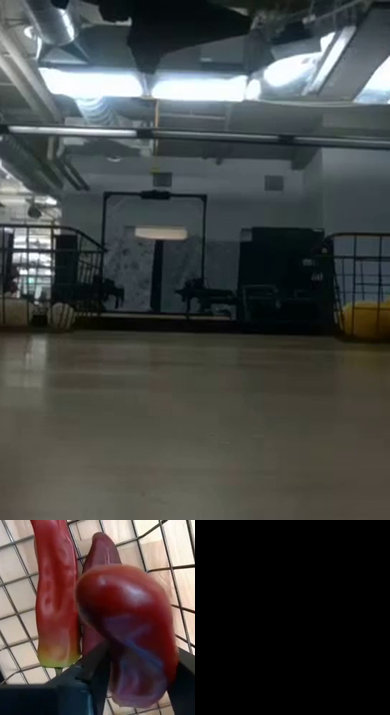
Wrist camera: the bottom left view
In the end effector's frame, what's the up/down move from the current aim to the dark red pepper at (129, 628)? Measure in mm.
up by 27
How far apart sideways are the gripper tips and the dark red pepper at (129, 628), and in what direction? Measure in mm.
left by 7
